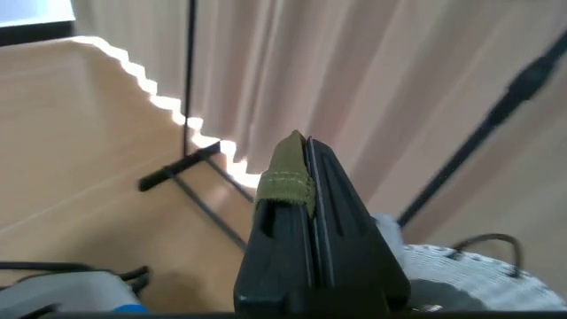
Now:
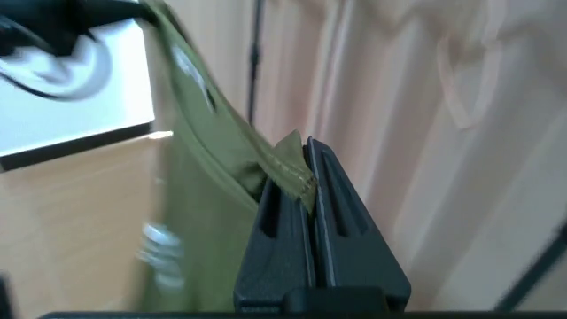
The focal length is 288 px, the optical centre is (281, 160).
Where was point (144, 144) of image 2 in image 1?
[67, 48]
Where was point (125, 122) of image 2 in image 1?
[38, 18]
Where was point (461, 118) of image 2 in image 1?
[417, 19]
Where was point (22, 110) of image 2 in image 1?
out of view
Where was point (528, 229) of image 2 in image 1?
[457, 135]
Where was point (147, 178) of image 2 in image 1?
[74, 87]
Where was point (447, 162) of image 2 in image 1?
[397, 69]
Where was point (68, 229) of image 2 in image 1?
out of view
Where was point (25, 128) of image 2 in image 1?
out of view
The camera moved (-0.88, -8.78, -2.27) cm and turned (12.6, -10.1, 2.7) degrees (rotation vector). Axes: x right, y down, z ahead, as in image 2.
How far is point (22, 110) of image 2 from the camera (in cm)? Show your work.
Match in image 1: out of view, so can't triangulate
Depth by eye ≈ 143.4 cm
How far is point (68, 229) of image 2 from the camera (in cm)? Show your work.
Match in image 1: out of view, so can't triangulate
Depth by eye ≈ 122.4 cm
